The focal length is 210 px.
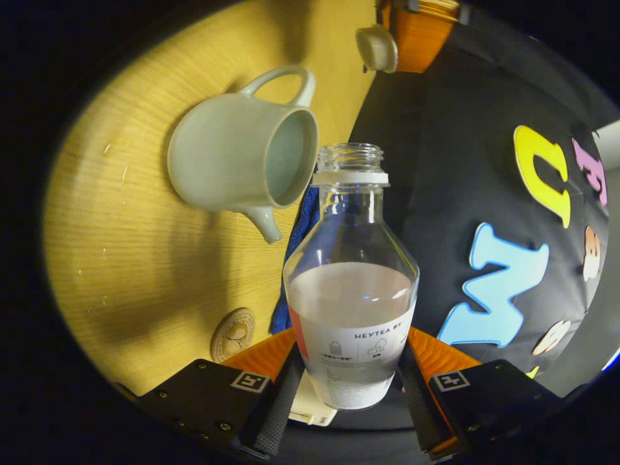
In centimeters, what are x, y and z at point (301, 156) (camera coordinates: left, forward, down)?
(0.8, 12.9, -5.7)

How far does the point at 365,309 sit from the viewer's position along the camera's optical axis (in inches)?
2.59

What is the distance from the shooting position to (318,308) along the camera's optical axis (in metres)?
0.071

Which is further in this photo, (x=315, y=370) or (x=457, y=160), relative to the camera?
(x=457, y=160)

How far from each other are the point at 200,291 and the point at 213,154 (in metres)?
0.141

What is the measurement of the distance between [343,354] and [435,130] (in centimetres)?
55.7

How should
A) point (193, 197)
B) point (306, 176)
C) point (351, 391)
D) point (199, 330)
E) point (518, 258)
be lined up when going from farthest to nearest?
point (518, 258)
point (199, 330)
point (306, 176)
point (193, 197)
point (351, 391)

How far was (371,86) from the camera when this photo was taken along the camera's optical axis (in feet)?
1.418

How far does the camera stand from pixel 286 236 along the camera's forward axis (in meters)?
0.317

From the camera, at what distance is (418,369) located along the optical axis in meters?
0.065

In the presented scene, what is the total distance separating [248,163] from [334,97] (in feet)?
1.059

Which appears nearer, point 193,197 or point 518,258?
point 193,197

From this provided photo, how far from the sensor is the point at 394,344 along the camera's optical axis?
73 mm

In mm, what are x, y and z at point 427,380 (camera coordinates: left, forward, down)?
(-46, 54, 73)

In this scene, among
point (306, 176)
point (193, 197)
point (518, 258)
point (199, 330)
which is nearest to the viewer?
point (193, 197)

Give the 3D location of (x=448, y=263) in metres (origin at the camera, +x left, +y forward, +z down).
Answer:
(-0.299, 0.367, 0.078)

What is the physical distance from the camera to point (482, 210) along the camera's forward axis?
34.0cm

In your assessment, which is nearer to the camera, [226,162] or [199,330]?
[226,162]

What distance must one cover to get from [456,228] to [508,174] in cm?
24.5

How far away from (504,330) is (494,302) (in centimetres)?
14.1

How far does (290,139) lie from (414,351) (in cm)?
16.2

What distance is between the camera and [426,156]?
1.279ft

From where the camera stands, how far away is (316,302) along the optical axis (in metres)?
0.071
